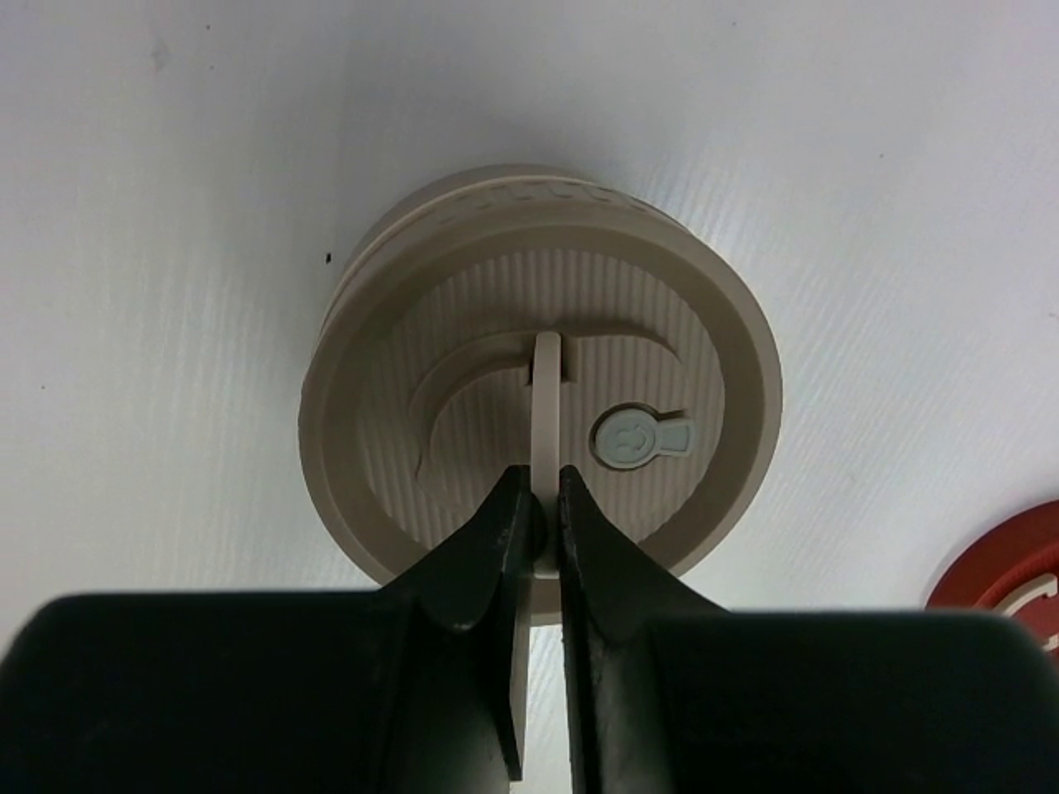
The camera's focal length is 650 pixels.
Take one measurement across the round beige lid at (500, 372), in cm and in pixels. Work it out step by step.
Actual span ~ 11.0 cm
Endpoints: (306, 378), (778, 365)
Apparent span = sqrt((778 - 306)**2 + (378 - 365)**2) = 472 px
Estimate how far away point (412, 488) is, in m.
0.158
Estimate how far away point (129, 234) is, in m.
0.178
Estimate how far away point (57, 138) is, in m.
0.165
